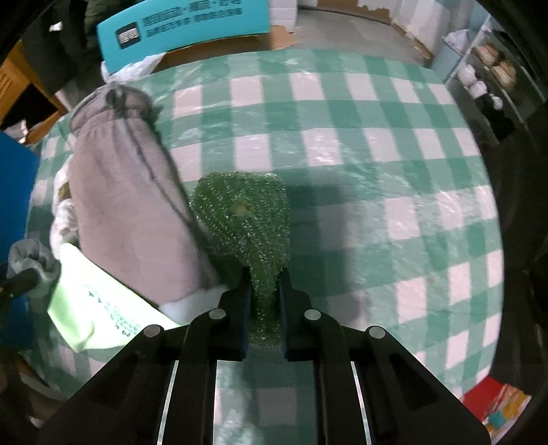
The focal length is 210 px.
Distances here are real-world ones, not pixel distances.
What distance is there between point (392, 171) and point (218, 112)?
169mm

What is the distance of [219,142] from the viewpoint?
0.571ft

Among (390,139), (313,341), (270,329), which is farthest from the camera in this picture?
(390,139)

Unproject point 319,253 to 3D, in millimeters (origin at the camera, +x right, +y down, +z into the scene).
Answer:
(40, 24, 153)

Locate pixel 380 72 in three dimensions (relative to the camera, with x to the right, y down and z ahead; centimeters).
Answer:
(13.0, -16.8, 16.9)

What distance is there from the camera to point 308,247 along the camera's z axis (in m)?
0.154

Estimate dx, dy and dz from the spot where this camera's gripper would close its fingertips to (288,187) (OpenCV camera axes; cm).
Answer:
(1.7, -6.3, 3.6)

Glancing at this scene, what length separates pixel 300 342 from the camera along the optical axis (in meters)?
0.065

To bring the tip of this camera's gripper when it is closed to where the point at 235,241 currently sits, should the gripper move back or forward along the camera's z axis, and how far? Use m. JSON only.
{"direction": "back", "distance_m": 0.020}

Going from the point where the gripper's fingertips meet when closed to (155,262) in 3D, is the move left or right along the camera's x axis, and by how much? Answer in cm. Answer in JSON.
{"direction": "left", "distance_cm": 7.6}

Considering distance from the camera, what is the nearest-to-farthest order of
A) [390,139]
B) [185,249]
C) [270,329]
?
[270,329] < [185,249] < [390,139]

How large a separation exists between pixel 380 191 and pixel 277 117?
0.111 m

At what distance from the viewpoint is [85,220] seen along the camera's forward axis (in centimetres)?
12.4

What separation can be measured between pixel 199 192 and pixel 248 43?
1.347 feet

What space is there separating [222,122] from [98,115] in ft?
0.389

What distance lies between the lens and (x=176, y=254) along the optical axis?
13.3cm

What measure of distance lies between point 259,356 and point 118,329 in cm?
11.5

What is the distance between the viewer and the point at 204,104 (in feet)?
0.586

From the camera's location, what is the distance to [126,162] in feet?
0.440

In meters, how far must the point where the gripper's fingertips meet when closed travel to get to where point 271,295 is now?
0.028

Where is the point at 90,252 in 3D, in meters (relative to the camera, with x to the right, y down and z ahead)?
(-0.134, 0.024, 0.120)

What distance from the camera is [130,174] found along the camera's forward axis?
5.32 inches

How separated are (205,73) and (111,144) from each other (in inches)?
4.75

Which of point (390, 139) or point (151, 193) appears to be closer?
point (151, 193)

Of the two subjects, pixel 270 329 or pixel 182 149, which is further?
pixel 182 149

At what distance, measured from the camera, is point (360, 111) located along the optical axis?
0.561ft

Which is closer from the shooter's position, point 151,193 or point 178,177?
point 151,193
